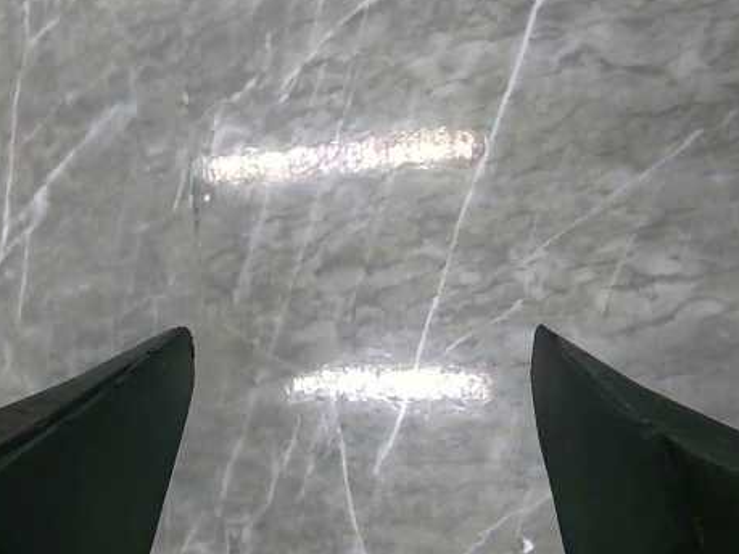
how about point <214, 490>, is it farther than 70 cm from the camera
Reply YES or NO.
NO
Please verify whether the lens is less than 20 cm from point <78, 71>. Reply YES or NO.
NO
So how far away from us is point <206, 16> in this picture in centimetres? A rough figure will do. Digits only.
34
